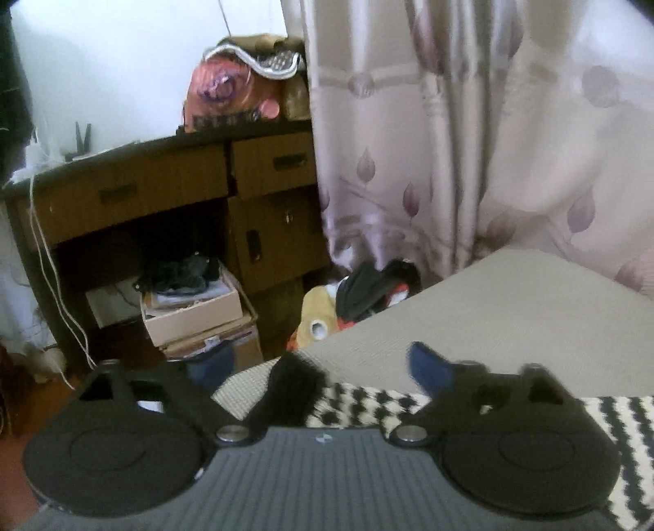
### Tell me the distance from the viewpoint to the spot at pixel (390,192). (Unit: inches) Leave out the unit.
30.3

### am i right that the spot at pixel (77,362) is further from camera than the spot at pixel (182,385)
yep

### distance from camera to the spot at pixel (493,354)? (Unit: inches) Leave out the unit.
10.4

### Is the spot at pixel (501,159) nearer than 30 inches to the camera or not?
yep

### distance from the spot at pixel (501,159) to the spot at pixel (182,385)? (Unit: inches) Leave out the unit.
20.5

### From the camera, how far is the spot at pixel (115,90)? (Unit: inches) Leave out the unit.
32.4

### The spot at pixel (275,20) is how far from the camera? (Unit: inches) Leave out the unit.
34.0

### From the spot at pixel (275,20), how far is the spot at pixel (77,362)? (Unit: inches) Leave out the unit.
53.2

